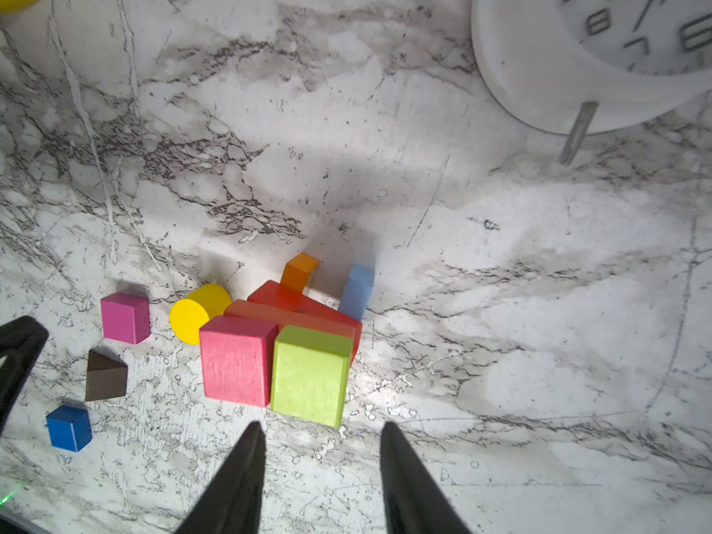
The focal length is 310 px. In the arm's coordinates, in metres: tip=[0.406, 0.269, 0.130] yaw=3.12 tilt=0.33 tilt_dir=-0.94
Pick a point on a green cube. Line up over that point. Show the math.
Green cube: at (313, 355)
Spot straight below the gripper: (335, 389)
Error right in the picture ≈ -0.008 m
Error up in the picture ≈ 0.013 m
Picture right, in the arm's axes = (cos(yaw), sin(yaw)) = (cos(3.12), sin(3.12)) = (-1.000, 0.022)
Picture up, in the arm's axes = (-sin(yaw), cos(yaw)) = (-0.022, -1.000)
Move = error right × picture right + error up × picture up = -0.008 × (-1.000, 0.022) + 0.013 × (-0.022, -1.000) = (0.008, -0.013) m
Target = tip + move = (0.406, 0.269) + (0.008, -0.013) = (0.414, 0.256) m
Length of the move = √(0.008² + (-0.013)²) = 0.015 m
Lined up before the move (within 0.02 m)? 0.015 < 0.02, so yes
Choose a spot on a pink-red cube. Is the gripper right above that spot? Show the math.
Pink-red cube: at (237, 341)
Spot straight below the gripper: (335, 389)
Error right in the picture ≈ -0.039 m
Error up in the picture ≈ 0.016 m
Picture right, in the arm's axes = (cos(yaw), sin(yaw)) = (cos(3.12), sin(3.12)) = (-1.000, 0.022)
Picture up, in the arm's axes = (-sin(yaw), cos(yaw)) = (-0.022, -1.000)
Move = error right × picture right + error up × picture up = -0.039 × (-1.000, 0.022) + 0.016 × (-0.022, -1.000) = (0.039, -0.017) m
Target = tip + move = (0.406, 0.269) + (0.039, -0.017) = (0.445, 0.252) m
Length of the move = √(0.039² + (-0.017)²) = 0.043 m
Lined up (within 0.02 m)? 0.043 ≥ 0.02, so no
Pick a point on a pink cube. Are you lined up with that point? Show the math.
Pink cube: at (123, 309)
Spot straight below the gripper: (335, 389)
Error right in the picture ≈ -0.171 m
Error up in the picture ≈ -0.007 m (as if seen from straight overhead; perspective puts the point's pixel above the landing spot)
Picture right, in the arm's axes = (cos(yaw), sin(yaw)) = (cos(3.12), sin(3.12)) = (-1.000, 0.022)
Picture up, in the arm's axes = (-sin(yaw), cos(yaw)) = (-0.022, -1.000)
Move = error right × picture right + error up × picture up = -0.171 × (-1.000, 0.022) + (-0.007) × (-0.022, -1.000) = (0.171, 0.003) m
Target = tip + move = (0.406, 0.269) + (0.171, 0.003) = (0.577, 0.272) m
Length of the move = √(0.171² + 0.003²) = 0.171 m
Lined up (within 0.02 m)? 0.171 ≥ 0.02, so no
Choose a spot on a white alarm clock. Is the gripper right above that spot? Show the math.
White alarm clock: at (629, 56)
Spot straight below the gripper: (335, 389)
Error right in the picture ≈ 0.103 m
Error up in the picture ≈ 0.116 m
Picture right, in the arm's axes = (cos(yaw), sin(yaw)) = (cos(3.12), sin(3.12)) = (-1.000, 0.022)
Picture up, in the arm's axes = (-sin(yaw), cos(yaw)) = (-0.022, -1.000)
Move = error right × picture right + error up × picture up = 0.103 × (-1.000, 0.022) + 0.116 × (-0.022, -1.000) = (-0.106, -0.114) m
Target = tip + move = (0.406, 0.269) + (-0.106, -0.114) = (0.300, 0.155) m
Length of the move = √((-0.106)² + (-0.114)²) = 0.156 m
Lined up (within 0.02 m)? 0.156 ≥ 0.02, so no
